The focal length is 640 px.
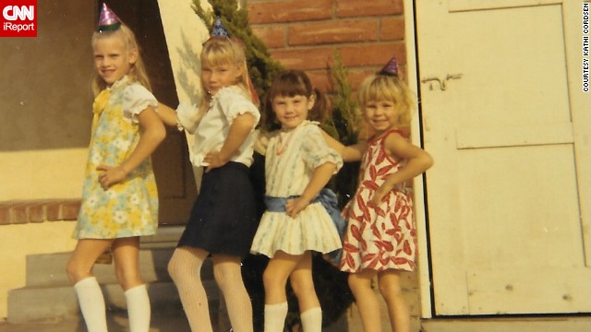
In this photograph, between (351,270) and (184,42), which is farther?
(184,42)

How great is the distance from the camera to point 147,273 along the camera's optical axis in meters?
4.32

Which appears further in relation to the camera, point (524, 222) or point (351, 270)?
point (524, 222)

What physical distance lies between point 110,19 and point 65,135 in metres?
2.56

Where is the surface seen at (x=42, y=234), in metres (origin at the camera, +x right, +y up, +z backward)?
(-1.87, -0.51, -4.72)

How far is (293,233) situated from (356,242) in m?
0.31

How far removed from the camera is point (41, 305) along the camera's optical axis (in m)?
4.10

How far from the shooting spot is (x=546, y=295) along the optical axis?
139 inches

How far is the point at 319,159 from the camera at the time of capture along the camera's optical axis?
113 inches

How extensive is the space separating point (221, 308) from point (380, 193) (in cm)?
123

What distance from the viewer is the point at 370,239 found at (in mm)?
2891

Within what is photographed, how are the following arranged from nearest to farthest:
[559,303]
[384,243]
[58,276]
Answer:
[384,243], [559,303], [58,276]

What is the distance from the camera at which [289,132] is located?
303 centimetres

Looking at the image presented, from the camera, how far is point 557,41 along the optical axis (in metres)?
3.62

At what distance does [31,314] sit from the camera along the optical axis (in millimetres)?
4086

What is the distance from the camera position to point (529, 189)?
3.59 meters

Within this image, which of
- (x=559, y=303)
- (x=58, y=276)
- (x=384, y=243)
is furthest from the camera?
(x=58, y=276)

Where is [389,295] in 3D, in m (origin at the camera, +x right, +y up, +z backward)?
(0.43, -0.60, -2.95)

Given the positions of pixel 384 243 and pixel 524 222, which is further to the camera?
pixel 524 222

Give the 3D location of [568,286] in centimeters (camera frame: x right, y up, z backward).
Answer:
(150, -66, -353)

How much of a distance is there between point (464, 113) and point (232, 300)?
67.2 inches

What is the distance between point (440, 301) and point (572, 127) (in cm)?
122

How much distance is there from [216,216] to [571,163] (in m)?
2.04
